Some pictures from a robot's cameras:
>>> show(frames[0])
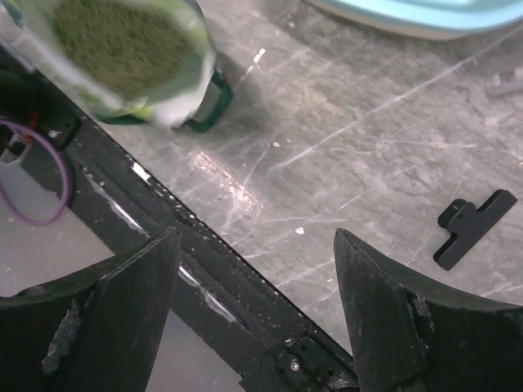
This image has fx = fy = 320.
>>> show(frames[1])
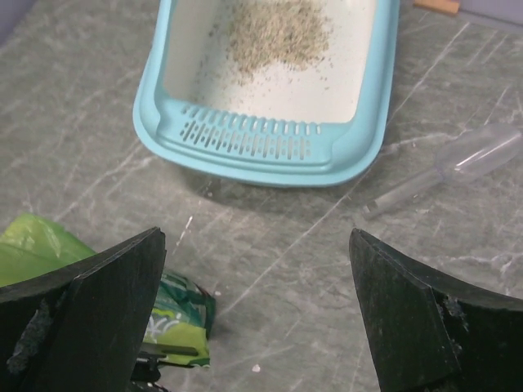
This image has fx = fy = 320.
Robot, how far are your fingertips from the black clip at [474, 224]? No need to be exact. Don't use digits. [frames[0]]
Eleven inches
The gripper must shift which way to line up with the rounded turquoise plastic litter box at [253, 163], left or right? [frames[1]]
Left
